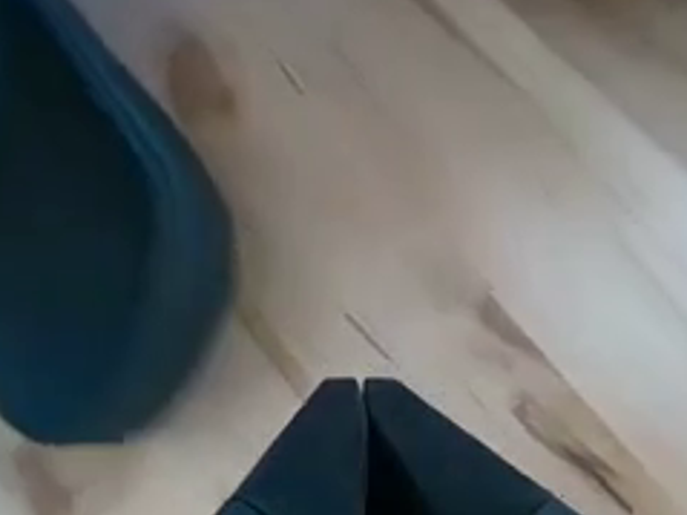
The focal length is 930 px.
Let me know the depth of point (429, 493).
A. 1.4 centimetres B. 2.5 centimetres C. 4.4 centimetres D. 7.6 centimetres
D
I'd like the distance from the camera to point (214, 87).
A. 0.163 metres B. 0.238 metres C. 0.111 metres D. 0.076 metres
B
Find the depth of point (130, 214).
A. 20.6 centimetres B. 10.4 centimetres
A
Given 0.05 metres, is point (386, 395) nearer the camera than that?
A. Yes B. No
B
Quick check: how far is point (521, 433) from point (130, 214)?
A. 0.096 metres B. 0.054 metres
A
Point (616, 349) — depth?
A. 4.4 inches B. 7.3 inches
B
